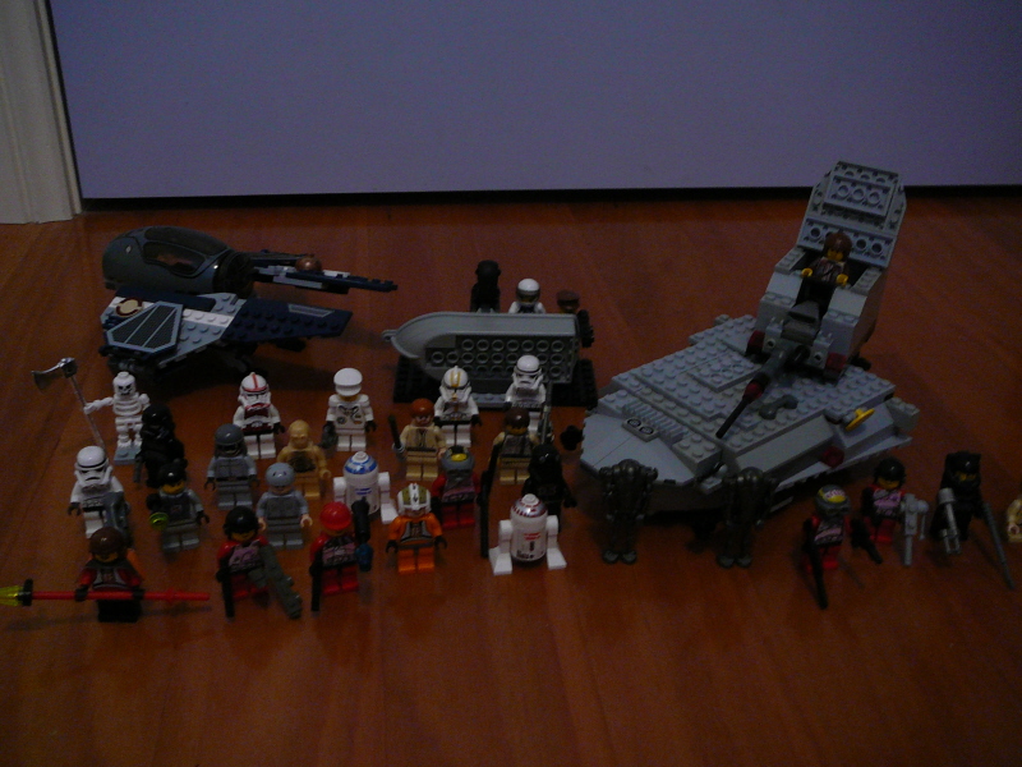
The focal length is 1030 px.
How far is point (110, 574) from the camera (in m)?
0.395
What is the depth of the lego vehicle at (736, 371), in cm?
49.5
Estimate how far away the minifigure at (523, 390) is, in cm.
55.7
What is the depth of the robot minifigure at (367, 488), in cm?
47.2
